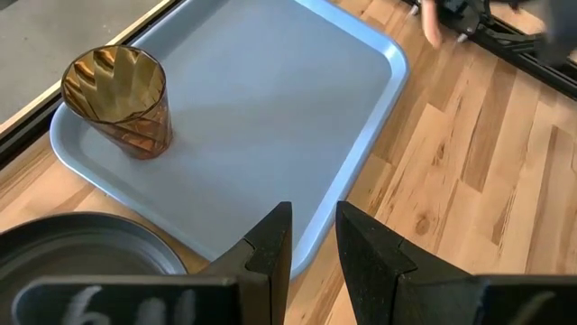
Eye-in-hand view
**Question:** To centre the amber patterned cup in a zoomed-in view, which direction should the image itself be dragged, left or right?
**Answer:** Right

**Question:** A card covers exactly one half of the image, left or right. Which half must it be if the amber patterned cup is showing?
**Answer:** Right

